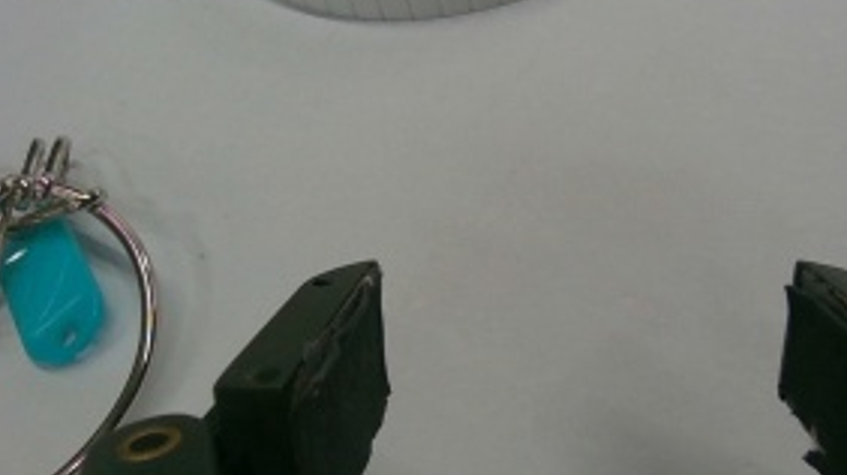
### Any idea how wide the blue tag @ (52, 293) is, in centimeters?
Approx. 2.1 centimeters.

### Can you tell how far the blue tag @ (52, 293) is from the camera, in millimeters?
Approx. 158 millimeters.

